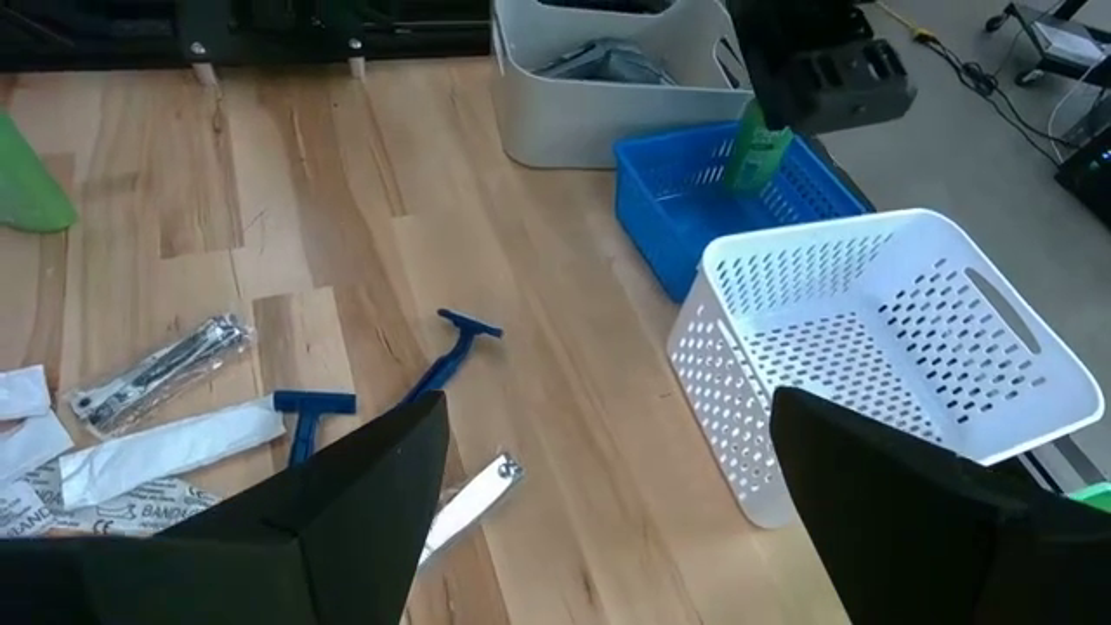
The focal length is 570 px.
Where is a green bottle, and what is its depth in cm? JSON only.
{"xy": [761, 144], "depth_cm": 39.9}
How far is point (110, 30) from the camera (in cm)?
38.7
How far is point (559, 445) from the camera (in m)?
0.31
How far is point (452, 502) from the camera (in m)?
0.27
